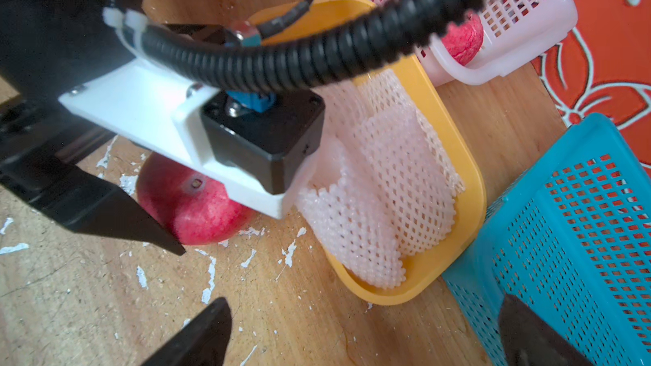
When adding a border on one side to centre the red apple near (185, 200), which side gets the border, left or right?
left
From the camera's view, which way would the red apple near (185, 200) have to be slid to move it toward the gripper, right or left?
right
